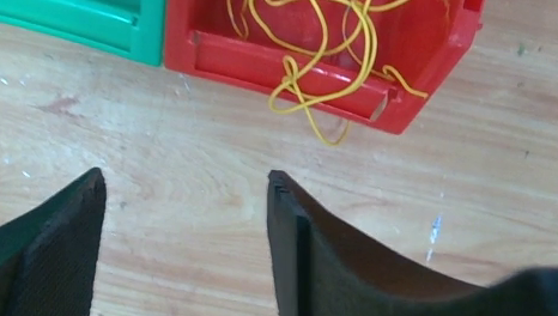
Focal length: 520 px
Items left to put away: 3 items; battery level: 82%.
Looking at this photo, would you say the red bin at (219, 60) is nearer to the camera than point (499, 53)?
=> yes
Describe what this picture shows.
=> A dark two-fingered gripper is over a light wooden surface, with a green bin and a red bin holding tangled yellow cord-like loops at the top.
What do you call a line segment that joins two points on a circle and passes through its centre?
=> It is called a diameter.
Range to point (350, 4) (m)? Tell me briefly.
=> About 0.229 meters.
Looking at this photo, is point (174, 182) farther from the camera than point (28, 19)?
=> yes
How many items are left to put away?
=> 3 items
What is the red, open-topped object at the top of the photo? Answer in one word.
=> Bin
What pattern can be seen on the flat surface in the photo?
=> Light wood grain
